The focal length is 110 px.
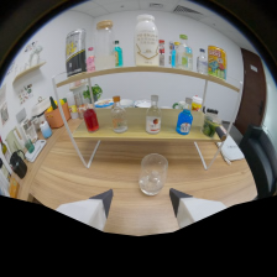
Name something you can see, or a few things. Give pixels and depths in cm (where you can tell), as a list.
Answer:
- dark canister (75, 53)
- clear bottle (119, 117)
- red-liquid bottle (90, 117): 26.9 cm
- dark chair (260, 157)
- top shelf (148, 71): 17.2 cm
- large white bottle (146, 41)

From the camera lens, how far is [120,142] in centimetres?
50.6

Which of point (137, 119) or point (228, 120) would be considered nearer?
point (137, 119)

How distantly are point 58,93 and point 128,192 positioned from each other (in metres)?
1.301

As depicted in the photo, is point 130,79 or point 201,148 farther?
point 130,79

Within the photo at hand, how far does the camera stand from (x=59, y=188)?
0.299 meters

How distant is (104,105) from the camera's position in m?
0.616

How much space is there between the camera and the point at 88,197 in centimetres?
29.2

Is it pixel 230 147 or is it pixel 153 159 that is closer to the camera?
pixel 153 159

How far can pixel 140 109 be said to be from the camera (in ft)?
1.363

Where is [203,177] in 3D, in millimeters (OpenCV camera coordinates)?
(245, 145, 337)

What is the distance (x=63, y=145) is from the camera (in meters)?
0.495

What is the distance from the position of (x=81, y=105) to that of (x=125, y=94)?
58.27 inches

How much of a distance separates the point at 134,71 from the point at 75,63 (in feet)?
0.490

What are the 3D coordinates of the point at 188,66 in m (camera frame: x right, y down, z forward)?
(0.106, -0.155, 0.170)

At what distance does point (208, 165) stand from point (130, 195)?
0.336m

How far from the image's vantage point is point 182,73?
0.550ft

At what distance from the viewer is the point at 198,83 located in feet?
5.508
